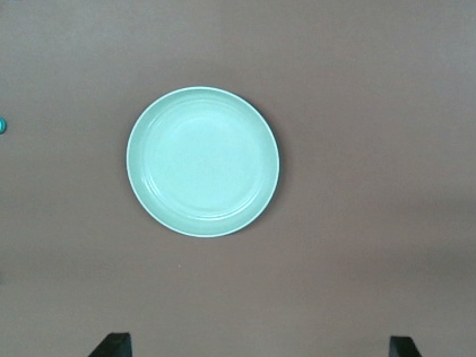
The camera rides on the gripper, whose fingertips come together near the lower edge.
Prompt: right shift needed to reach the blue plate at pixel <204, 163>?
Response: no

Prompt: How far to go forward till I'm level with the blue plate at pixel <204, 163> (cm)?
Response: 43.4 centimetres in the pointing direction.

